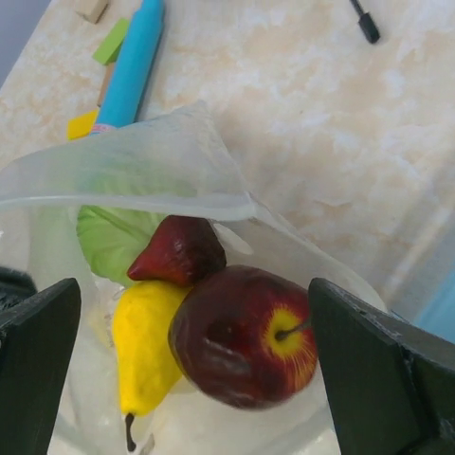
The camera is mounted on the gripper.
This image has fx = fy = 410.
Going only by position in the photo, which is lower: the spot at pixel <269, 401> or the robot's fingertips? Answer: the spot at pixel <269, 401>
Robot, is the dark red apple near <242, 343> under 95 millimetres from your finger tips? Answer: yes
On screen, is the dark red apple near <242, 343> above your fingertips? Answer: no
